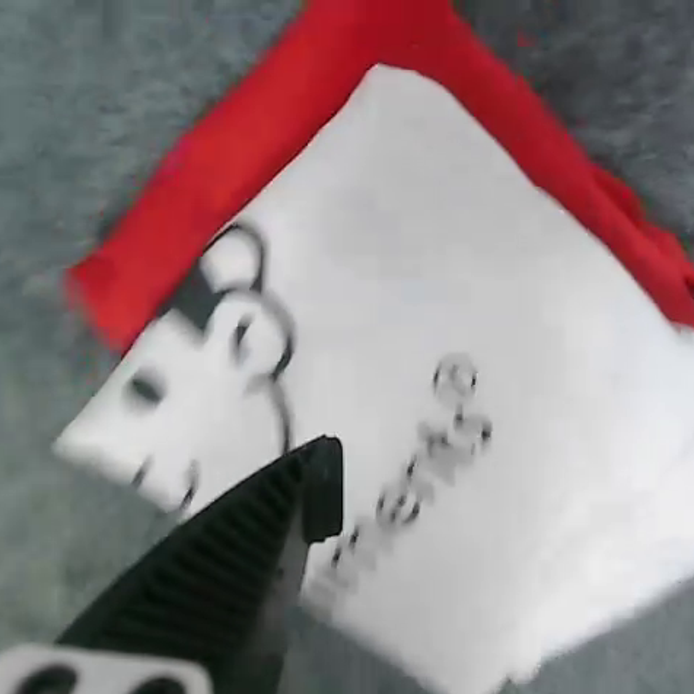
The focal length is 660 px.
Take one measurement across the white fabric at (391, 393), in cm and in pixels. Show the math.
True size ≈ 16.7 cm
Edges: (218, 241), (636, 609)
Size in pixels = √((636 − 218)² + (609 − 241)²) = 557 px
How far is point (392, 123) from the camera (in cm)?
17.1
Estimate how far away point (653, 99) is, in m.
0.213
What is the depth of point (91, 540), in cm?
24.3
